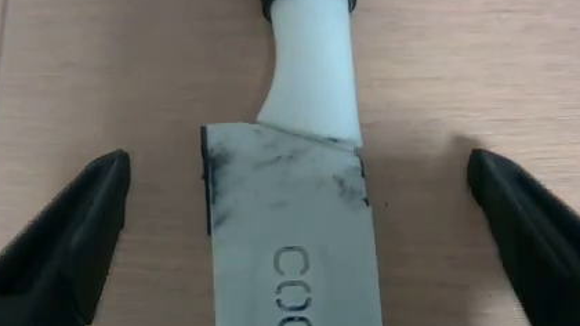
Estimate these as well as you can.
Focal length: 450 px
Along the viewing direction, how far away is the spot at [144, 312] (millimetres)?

Looks like 137 mm.

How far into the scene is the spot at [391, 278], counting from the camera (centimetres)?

Depth: 13.5 cm.

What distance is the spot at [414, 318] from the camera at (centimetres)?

I'd estimate 13.4 cm.

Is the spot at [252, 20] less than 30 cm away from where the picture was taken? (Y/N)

Y.

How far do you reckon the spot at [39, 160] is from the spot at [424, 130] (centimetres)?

approx 12.6 cm

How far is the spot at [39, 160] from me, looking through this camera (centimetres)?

Depth: 14.6 cm.

